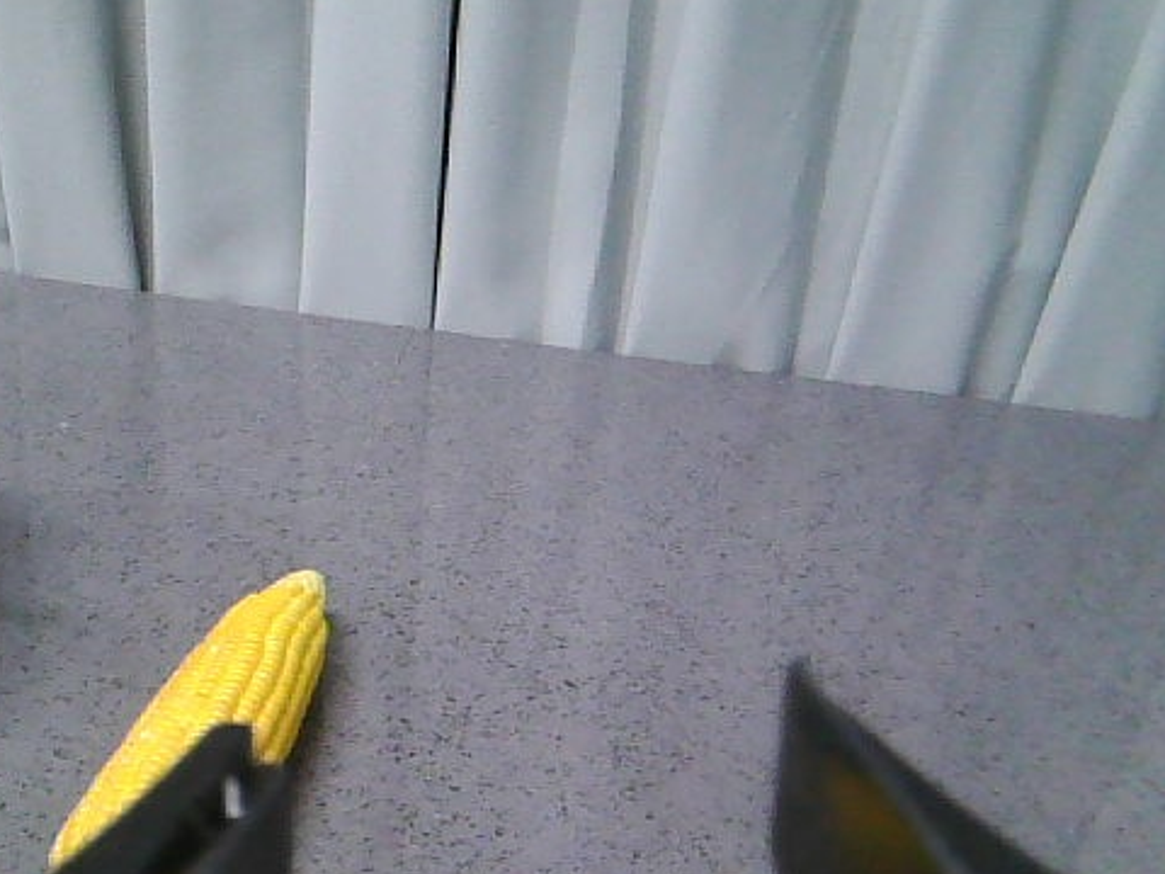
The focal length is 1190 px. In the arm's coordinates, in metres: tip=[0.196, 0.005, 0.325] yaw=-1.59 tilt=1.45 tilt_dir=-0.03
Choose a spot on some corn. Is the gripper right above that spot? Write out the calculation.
Corn: pixel (253, 671)
Where the gripper would land: below the picture
Gap right in the picture: about -0.077 m
Gap up in the picture: about 0.243 m
Picture right, in the arm's axes = (cos(yaw), sin(yaw)) = (cos(-1.59), sin(-1.59)) = (-0.019, -1.000)
Picture up, in the arm's axes = (-sin(yaw), cos(yaw)) = (1.000, -0.019)
Move = gap right * picture right + gap up * picture up = -0.077 * (-0.019, -1.000) + 0.243 * (1.000, -0.019) = (0.244, 0.072) m
Target = tip + move = (0.196, 0.005) + (0.244, 0.072) = (0.440, 0.077) m
Distance to move = sqrt(0.244^2 + 0.072^2) = 0.254 m
Lined up (within 0.02 m)? 0.254 >= 0.02, so no
